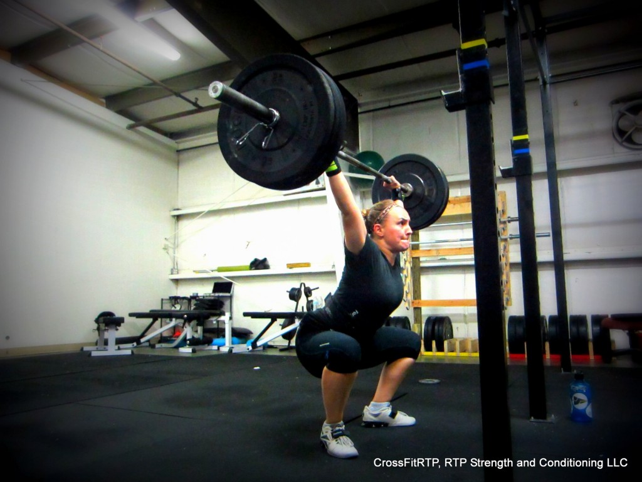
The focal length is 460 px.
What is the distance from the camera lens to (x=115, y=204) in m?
6.49

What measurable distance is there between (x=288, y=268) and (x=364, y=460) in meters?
4.85

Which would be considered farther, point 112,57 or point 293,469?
point 112,57

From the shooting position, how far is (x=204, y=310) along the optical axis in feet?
20.0

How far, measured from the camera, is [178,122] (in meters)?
7.09

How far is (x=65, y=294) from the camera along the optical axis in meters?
5.74

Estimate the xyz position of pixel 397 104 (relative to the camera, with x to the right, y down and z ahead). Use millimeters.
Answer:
(1016, -1804, 6023)

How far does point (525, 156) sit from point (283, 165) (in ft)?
4.16

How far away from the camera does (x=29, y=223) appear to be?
5.36 meters

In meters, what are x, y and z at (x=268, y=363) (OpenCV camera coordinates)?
(-0.50, 1.15, 4.29)

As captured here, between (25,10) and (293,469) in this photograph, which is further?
(25,10)

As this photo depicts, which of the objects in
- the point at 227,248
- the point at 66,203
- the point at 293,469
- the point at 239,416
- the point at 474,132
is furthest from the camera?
the point at 227,248

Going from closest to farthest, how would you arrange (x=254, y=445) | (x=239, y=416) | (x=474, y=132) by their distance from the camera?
(x=474, y=132) < (x=254, y=445) < (x=239, y=416)

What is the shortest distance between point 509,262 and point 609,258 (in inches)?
38.9

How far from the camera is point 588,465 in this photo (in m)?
1.39

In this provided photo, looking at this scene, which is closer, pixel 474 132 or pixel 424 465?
pixel 474 132

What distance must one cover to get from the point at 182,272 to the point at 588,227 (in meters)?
5.73

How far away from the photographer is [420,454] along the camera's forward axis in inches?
60.0

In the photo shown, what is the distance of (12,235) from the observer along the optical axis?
17.0 feet

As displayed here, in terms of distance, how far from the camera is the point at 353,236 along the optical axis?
1569 mm

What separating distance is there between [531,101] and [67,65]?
559cm

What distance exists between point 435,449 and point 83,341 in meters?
5.64

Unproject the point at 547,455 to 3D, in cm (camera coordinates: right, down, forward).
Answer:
(75, 71, 150)
